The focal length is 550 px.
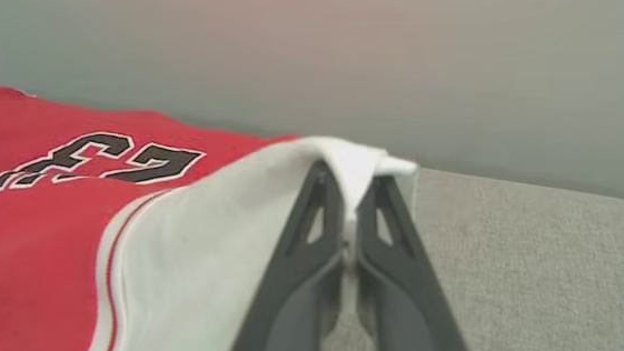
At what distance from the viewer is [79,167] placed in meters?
0.35

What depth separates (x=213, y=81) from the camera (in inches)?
23.64

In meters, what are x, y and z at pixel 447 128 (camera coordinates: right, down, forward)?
(0.133, -0.046, 0.534)

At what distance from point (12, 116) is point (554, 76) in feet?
1.41

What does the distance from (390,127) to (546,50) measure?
0.17 metres

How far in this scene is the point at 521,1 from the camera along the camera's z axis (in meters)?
0.42

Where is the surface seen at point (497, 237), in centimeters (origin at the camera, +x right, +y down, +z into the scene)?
(10.5, 3.5, 31.3)

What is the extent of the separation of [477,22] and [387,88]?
11.2cm

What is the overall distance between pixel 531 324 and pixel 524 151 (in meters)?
0.29

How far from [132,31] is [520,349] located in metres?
0.50

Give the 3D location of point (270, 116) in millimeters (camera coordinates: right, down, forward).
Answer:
(-46, -66, 609)

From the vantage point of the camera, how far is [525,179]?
1.778ft

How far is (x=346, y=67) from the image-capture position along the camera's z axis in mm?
523

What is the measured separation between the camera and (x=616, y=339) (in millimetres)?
261

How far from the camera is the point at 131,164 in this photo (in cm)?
35.7

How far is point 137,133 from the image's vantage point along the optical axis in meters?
0.39

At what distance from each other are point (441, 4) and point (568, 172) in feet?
0.70

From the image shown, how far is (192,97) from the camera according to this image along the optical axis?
63.2 cm
